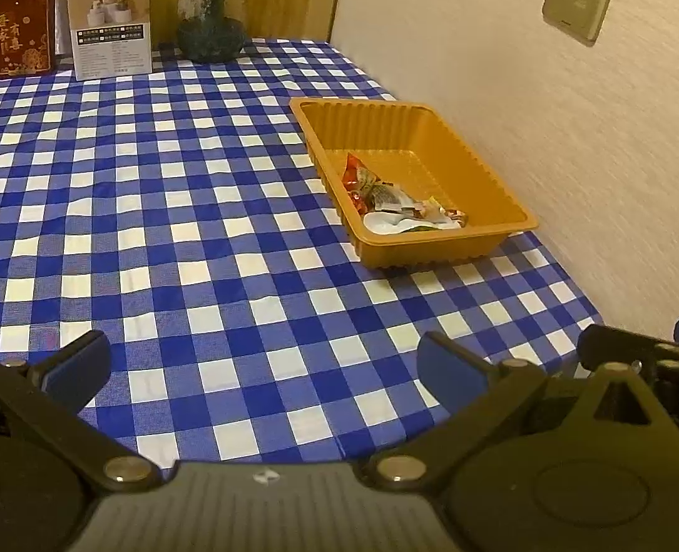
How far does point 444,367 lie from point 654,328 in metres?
0.433

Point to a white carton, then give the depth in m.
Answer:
[112, 17], 0.573 m

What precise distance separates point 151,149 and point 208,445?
0.384m

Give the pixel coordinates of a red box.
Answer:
[21, 29]

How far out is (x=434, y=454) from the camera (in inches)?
2.73

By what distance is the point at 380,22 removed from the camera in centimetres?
75.3

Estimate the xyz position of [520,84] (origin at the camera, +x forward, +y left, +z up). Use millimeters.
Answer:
(527, -239, 232)

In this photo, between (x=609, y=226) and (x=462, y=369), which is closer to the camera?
(x=462, y=369)

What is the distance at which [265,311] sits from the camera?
0.397m

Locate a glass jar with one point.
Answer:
(212, 17)

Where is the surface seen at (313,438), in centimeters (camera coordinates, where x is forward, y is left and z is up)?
(32.4, 1.6, -11.8)

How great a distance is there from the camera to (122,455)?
6.2 centimetres

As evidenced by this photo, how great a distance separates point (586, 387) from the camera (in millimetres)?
86

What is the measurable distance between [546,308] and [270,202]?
0.325 m

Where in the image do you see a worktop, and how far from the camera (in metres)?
[102,176], 0.476 metres

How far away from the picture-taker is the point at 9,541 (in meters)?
0.039

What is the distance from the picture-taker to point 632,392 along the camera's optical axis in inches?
3.25

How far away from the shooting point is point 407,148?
63.6 centimetres

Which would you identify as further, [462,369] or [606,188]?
[606,188]

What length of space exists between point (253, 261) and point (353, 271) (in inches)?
3.82

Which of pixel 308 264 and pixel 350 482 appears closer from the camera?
pixel 350 482
